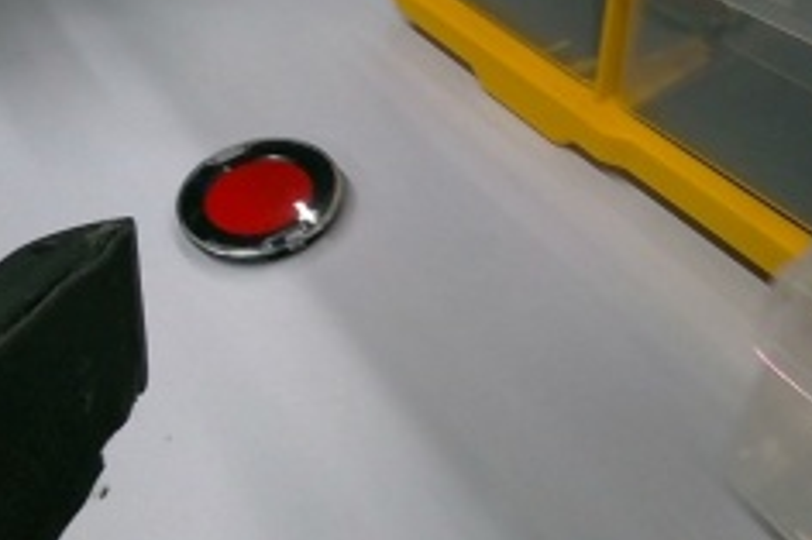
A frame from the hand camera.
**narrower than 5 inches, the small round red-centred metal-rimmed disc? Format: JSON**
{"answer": true}

